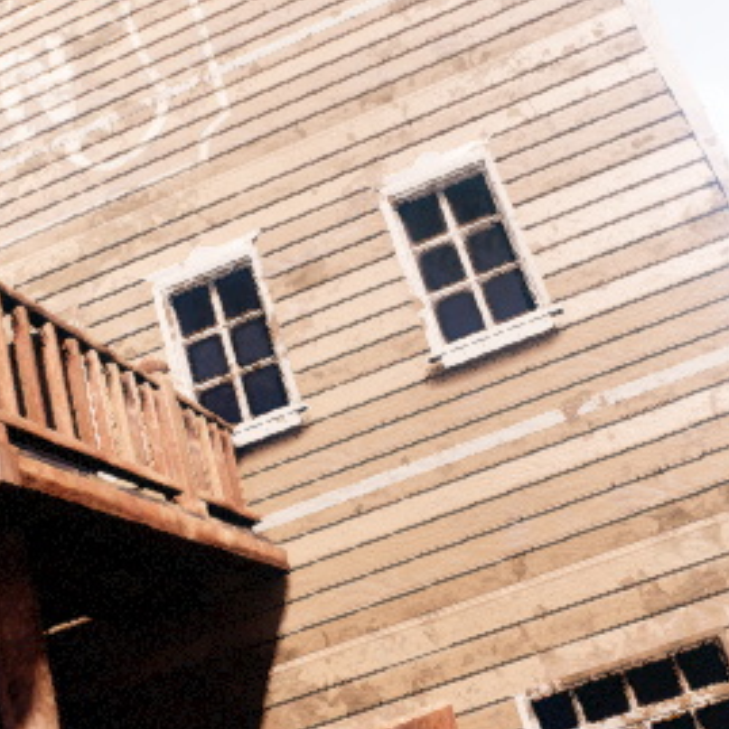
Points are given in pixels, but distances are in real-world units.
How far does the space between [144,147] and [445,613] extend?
15.7ft

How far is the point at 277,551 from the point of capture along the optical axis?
6.08 meters

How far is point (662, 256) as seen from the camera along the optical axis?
622 cm

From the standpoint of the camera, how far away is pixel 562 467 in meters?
5.92

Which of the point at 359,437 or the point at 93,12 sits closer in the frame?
the point at 359,437

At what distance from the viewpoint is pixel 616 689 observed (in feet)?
18.2

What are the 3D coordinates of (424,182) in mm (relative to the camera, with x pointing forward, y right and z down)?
(6898, 484, -1409)

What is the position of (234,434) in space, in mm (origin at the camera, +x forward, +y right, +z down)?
(6603, -973, 551)

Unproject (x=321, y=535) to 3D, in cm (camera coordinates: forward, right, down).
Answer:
(624, -30, 125)

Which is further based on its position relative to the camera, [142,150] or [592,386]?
[142,150]

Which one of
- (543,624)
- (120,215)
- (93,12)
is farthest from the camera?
(93,12)

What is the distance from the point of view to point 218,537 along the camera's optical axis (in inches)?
202

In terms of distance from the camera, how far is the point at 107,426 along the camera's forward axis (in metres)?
4.66

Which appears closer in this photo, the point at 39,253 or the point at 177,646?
the point at 177,646

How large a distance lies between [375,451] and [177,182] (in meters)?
3.03

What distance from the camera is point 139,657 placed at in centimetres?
631

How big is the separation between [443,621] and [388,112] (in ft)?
13.4

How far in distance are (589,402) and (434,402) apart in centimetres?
110

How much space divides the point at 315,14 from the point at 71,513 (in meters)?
5.47

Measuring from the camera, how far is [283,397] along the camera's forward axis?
12.0 meters

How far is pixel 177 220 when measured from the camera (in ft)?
24.5

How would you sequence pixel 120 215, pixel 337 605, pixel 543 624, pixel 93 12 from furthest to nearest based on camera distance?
pixel 93 12 > pixel 120 215 > pixel 337 605 > pixel 543 624

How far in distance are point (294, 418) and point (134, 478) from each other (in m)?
1.91
